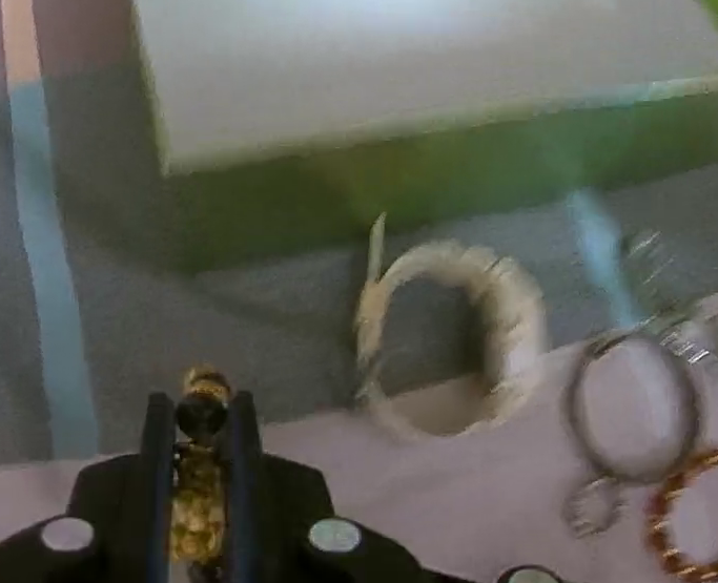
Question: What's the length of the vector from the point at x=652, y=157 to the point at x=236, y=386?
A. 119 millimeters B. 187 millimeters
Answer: B

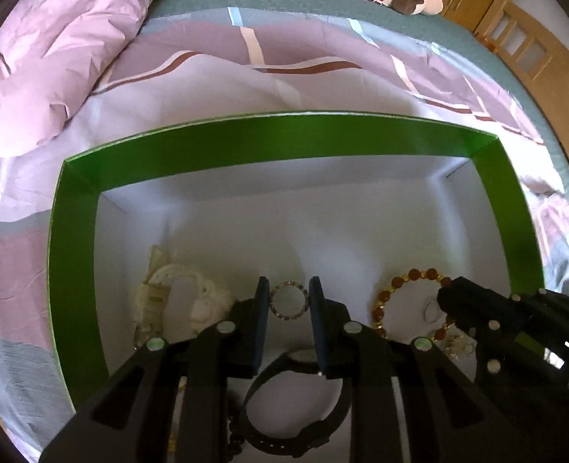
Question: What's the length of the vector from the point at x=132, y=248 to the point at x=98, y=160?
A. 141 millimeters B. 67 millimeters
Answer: B

